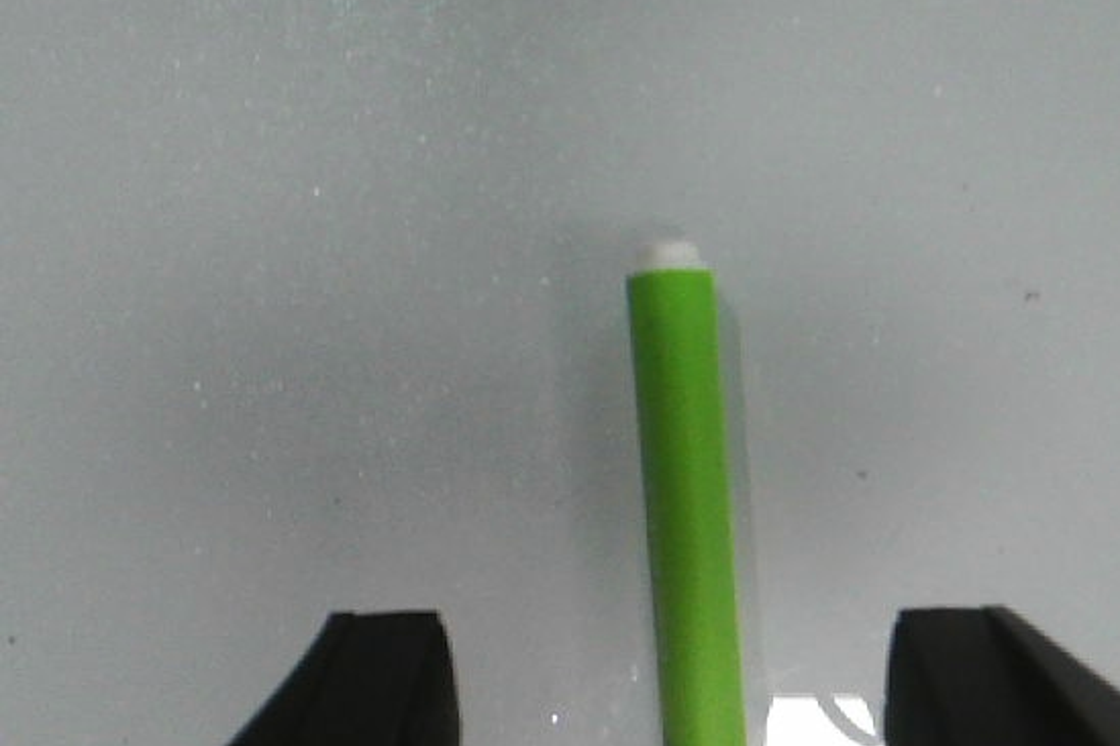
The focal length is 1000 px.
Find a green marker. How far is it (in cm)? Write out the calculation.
Location: (674, 296)
Edge pixels: (653, 588), (732, 582)
Size in the image = √((732 − 653)² + (588 − 582)²) = 79 px
Physical size ≈ 1.5 cm
Depth = focal length × physical size ÷ size in the image = 1000 × 1.5 ÷ 79 = 19.0 cm
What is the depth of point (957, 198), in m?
0.189
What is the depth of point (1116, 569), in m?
0.188
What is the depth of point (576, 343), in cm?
19.3
